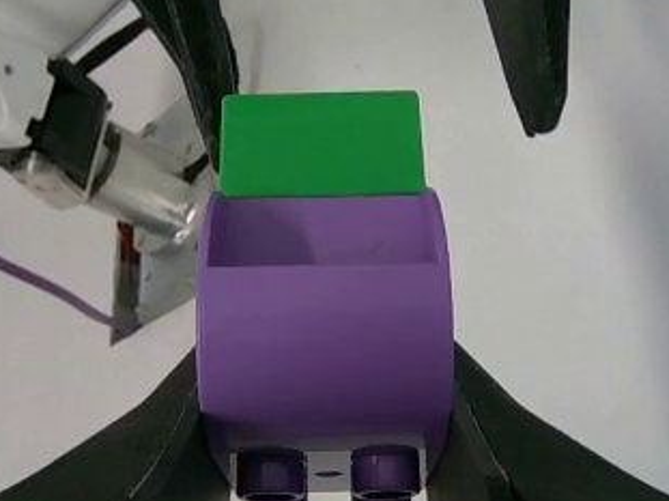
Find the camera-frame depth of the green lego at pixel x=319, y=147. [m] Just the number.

0.132

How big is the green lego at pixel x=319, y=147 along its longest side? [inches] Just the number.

1.2

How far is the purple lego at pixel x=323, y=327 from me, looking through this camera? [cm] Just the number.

10.5

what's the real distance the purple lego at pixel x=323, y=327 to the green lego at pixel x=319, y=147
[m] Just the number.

0.037

